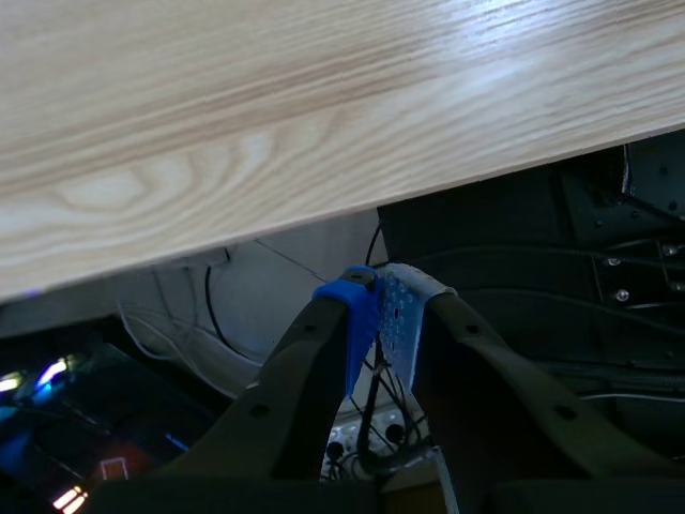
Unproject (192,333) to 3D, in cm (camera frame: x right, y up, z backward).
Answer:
(-34.6, -15.3, -95.1)

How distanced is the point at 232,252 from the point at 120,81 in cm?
80.0

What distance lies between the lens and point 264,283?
0.93 meters

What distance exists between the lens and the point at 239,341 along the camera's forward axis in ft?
3.09

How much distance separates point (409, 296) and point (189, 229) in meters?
0.09

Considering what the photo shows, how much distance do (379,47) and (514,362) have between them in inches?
4.71

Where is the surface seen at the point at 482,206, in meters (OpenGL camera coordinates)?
(0.121, 0.053, -0.371)

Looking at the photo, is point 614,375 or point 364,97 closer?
point 364,97

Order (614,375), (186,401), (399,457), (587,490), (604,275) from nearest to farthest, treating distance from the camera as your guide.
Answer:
(587,490) < (614,375) < (604,275) < (399,457) < (186,401)

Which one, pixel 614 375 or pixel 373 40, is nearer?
pixel 373 40

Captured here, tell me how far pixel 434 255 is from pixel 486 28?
245 millimetres

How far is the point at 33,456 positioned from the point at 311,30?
938mm

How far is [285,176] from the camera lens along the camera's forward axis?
152 millimetres

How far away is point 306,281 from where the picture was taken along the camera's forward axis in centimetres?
92.3

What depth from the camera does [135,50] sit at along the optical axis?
0.16 m

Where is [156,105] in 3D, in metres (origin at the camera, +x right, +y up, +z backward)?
(-0.070, 0.060, -0.155)

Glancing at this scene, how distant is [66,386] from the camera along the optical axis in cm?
82.0

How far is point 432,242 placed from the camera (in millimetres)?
376

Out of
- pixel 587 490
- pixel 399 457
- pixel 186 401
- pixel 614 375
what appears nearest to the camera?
pixel 587 490

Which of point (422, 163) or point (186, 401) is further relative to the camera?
point (186, 401)

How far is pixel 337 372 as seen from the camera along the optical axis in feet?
0.33

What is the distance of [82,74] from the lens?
15.8 cm

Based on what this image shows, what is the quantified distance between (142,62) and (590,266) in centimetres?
36.1
